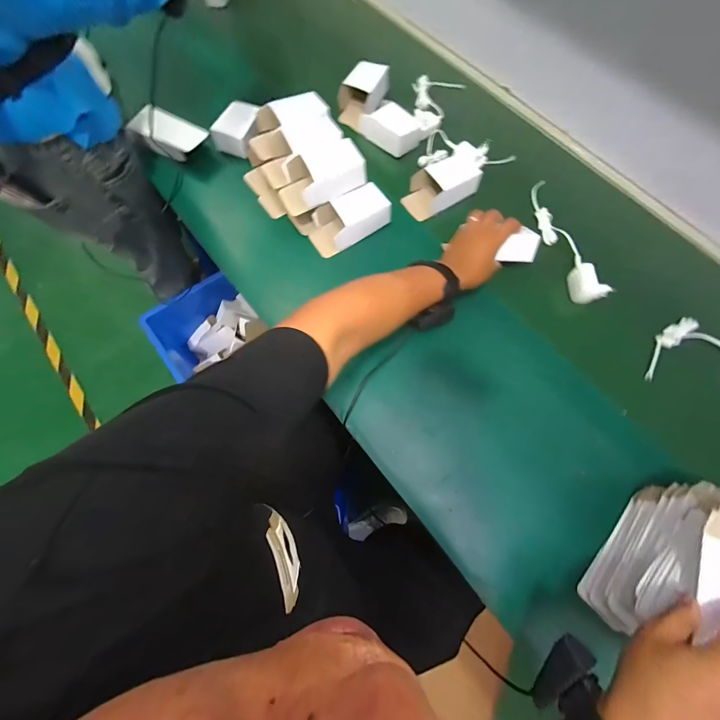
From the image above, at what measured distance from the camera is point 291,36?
1282 mm

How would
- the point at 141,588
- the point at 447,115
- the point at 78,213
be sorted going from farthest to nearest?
1. the point at 447,115
2. the point at 78,213
3. the point at 141,588

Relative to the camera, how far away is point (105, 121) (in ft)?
1.697

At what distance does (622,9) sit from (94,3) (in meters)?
1.819

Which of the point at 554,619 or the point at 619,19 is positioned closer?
the point at 554,619

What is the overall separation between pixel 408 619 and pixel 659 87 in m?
1.967

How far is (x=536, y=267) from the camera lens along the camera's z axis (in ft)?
1.948

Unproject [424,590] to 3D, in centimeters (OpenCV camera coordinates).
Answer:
(11.9, 42.7, 57.8)

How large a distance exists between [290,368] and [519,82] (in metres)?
2.054

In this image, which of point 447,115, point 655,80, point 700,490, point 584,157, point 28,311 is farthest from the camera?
point 28,311

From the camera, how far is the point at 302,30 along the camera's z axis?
4.171 feet

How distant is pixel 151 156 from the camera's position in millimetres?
635

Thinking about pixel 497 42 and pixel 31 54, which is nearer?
pixel 31 54

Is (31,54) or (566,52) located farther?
(566,52)

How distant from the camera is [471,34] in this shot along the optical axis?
1486 millimetres

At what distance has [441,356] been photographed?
20.18 inches

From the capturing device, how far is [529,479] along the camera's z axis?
1.521 ft

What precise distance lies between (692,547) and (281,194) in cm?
72.8

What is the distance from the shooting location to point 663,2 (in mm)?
1099

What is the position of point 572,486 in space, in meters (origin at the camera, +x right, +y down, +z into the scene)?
(0.310, 0.185, 0.455)

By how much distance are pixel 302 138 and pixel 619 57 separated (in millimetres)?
1609

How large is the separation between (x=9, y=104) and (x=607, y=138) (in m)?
1.963

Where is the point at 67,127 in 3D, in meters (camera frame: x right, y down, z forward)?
(-0.450, -0.358, 0.479)
